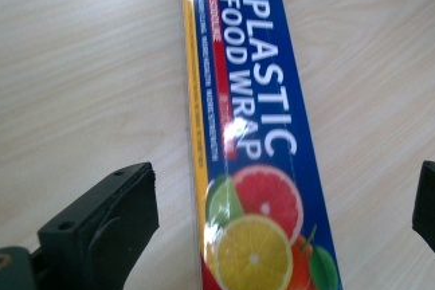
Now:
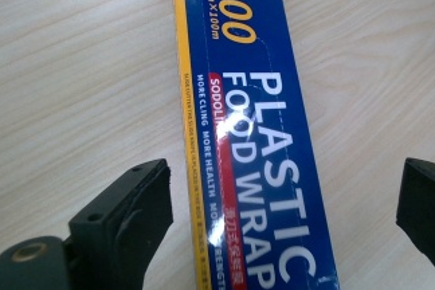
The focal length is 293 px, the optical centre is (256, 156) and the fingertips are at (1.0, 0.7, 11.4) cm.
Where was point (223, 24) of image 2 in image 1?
out of view
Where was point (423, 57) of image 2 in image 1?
[396, 26]
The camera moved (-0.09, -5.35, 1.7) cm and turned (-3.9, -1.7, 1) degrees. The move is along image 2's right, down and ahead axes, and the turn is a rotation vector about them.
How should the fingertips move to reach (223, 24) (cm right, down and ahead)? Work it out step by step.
Match in image 1: out of view, so can't triangulate
Depth ≈ 12.4 cm
Right of the camera = (x - centre x) · depth / focal length = (223 - 256) · 12.4 / 293 = -1.4 cm
Down from the camera = (y - centre y) · depth / focal length = (24 - 156) · 12.4 / 293 = -5.6 cm
Offset = (right, down, depth) - fingertips = (-1.4, -5.6, 12.4) - (1.0, 0.7, 11.4) = (-2.4, -6.3, 1.0) cm
Between the fingers? no
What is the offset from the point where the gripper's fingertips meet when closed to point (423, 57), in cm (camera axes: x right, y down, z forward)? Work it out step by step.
Match in image 1: (396, 26)
Lens distortion: small
Corrected for the turn = (396, 26) rotated by (3.9, 1.7, -1) degrees = (409, -4)
Parallax in y = -4 - 57 = -61 px
Pixels from centre = -4 - 156 = -160 px
Depth = (focal length · move down - pixels from centre · move ahead) / parallax = (293 · (-5.35) - (-160) · 1.7) / (-61) = (-1567.55 - (-272)) / (-61) = -1295.55 / (-61) = 21.2 cm
Right of the camera ≈ 12.2 cm
Down from the camera ≈ -7.3 cm
Offset = (right, down, depth) - fingertips = (12.2, -7.3, 21.2) - (1.0, 0.7, 11.4) = (11.2, -8.0, 9.8) cm
Between the fingers? no
